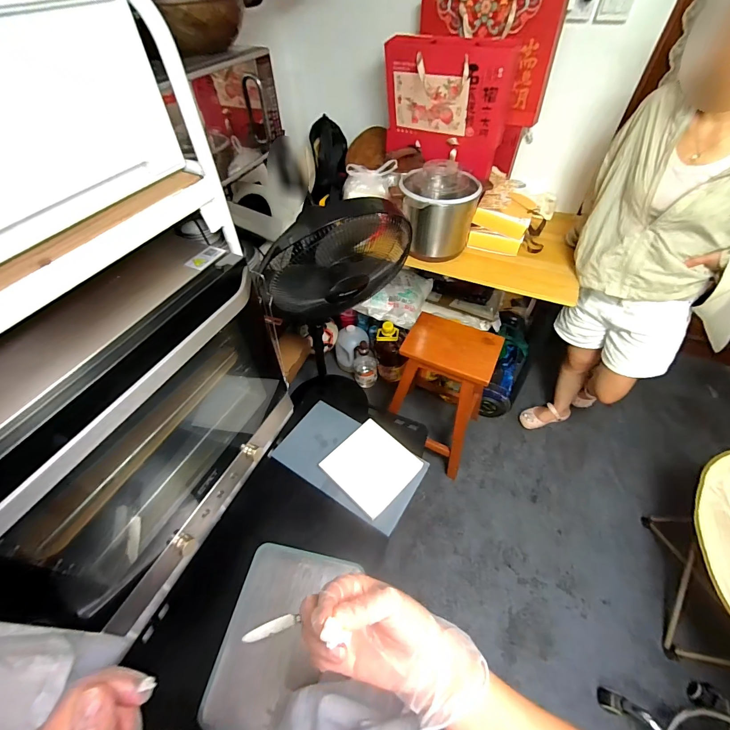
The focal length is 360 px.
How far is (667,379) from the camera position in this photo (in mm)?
1894

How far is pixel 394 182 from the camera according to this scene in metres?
1.247

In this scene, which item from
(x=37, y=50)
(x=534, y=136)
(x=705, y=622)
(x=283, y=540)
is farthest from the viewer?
(x=534, y=136)

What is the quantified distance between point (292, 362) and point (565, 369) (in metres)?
1.183

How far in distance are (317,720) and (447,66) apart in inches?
61.45

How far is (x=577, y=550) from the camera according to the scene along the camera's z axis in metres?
1.365

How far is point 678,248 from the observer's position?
1032mm

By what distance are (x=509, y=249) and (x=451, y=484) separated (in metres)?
0.964

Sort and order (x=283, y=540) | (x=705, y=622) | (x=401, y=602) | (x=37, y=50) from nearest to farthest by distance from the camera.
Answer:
(x=401, y=602) → (x=37, y=50) → (x=283, y=540) → (x=705, y=622)

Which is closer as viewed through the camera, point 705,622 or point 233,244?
point 233,244

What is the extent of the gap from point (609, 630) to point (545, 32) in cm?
197.2

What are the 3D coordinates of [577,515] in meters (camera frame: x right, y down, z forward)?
(0.863, 0.610, 1.444)

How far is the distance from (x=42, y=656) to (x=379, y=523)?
0.713 metres

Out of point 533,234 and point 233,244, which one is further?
point 533,234

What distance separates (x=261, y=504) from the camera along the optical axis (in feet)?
3.467

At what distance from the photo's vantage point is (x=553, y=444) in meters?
1.651

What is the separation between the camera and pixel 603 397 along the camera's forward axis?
1367 mm

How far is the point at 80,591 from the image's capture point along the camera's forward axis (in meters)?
0.982

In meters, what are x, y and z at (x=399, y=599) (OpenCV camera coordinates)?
(0.028, 0.187, 0.284)

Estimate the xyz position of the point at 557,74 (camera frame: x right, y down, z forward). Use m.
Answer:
(0.670, -1.011, 1.241)

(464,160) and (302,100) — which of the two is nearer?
(464,160)

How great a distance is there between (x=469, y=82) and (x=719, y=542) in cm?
158.5

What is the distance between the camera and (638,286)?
1.103 m
